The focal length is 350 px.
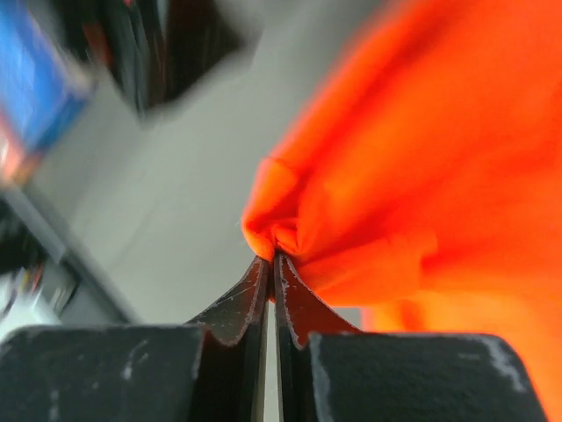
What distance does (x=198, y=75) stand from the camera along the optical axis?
6.47 inches

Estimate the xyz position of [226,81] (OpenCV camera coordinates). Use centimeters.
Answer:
(-4.7, -11.4, 29.6)

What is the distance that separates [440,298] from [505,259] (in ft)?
0.166

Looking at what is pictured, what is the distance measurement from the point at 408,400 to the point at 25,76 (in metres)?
0.479

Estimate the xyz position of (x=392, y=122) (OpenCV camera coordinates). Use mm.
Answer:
(64, -52, 196)

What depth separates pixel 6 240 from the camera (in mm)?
447

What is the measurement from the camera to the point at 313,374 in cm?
3.3

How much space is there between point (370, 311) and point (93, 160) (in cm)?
34.6

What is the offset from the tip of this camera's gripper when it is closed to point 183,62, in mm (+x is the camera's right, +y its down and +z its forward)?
(-40, -88, 4)

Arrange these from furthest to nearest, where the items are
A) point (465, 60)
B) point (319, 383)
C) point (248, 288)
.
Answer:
point (465, 60) > point (248, 288) > point (319, 383)

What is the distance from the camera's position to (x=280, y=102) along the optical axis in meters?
0.280

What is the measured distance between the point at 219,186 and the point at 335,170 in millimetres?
166

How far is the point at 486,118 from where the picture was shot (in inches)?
8.13

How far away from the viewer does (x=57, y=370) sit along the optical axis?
0.101ft

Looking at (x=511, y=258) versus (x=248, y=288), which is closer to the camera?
(x=248, y=288)

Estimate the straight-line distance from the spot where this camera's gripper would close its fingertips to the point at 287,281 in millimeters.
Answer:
42

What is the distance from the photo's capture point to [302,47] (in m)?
0.260

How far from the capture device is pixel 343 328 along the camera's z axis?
7.5cm

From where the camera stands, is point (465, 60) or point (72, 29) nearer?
point (72, 29)

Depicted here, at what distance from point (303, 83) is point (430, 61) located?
0.099 metres

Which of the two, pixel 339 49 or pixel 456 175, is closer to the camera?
pixel 456 175

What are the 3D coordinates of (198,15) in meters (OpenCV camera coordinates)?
(-0.035, -0.085, 0.147)

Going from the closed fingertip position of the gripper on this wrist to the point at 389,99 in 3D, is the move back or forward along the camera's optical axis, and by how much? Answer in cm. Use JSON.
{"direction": "forward", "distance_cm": 4.7}

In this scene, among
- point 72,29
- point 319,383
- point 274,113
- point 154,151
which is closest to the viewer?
point 319,383

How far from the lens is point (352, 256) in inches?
7.32

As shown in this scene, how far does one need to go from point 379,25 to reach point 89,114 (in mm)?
320

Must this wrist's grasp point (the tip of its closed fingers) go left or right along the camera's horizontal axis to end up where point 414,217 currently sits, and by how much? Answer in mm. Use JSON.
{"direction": "right", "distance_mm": 86}
